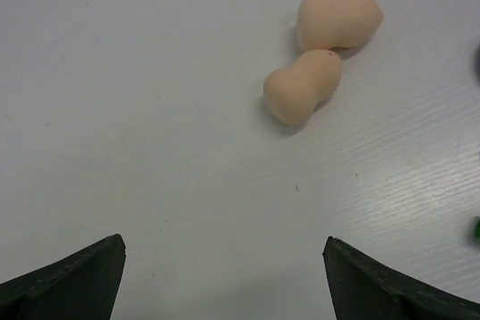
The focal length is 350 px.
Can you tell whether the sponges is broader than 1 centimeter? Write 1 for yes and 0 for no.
1

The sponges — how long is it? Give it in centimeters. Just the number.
5.6

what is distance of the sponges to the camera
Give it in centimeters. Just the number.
22.2

